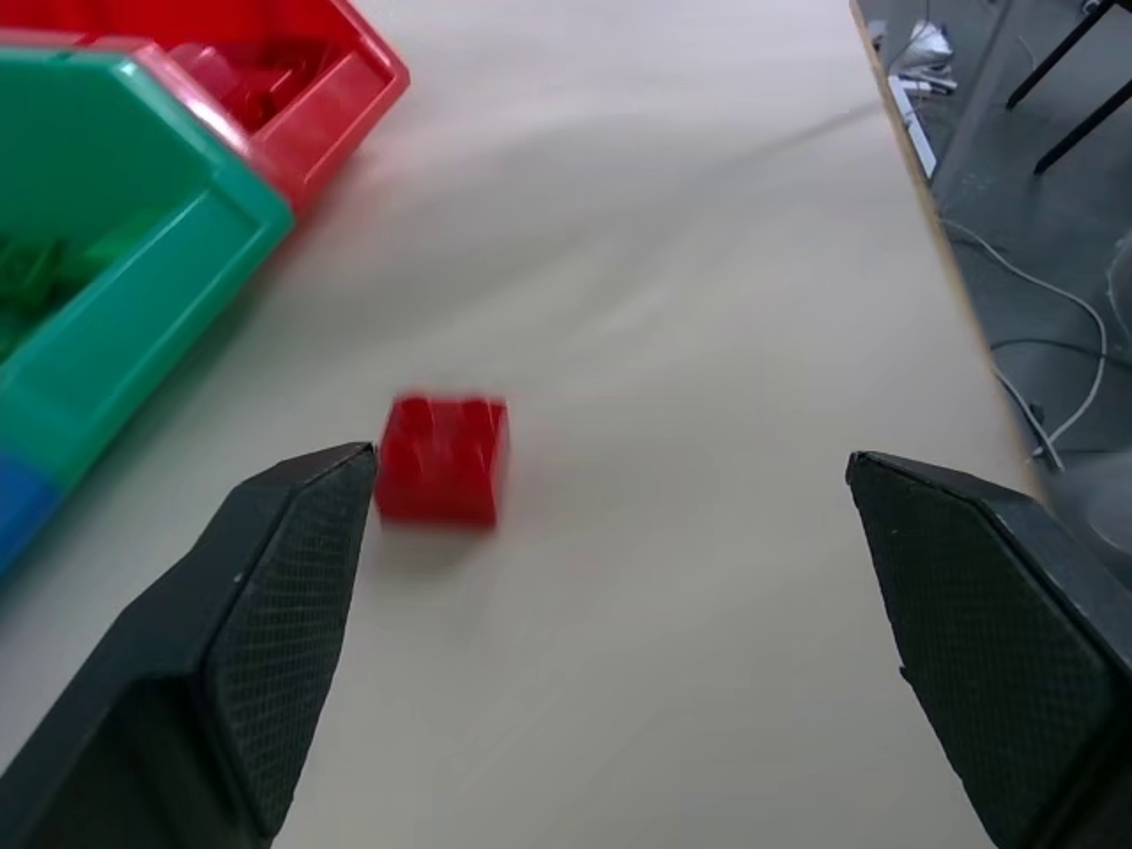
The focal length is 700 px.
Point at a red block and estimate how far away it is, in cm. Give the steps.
Position in the image: (444, 460)
Opposite edges: (436, 526), (447, 397)
Apparent span = √((447 − 436)² + (526 − 397)²) = 129 px
Physical span ≈ 3.5 cm
Distance = focal length × physical span / apparent span = 700 × 3.5 / 129 = 19.0 cm
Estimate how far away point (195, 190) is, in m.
0.226
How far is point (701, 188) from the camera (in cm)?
29.8
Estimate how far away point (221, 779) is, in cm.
6.1
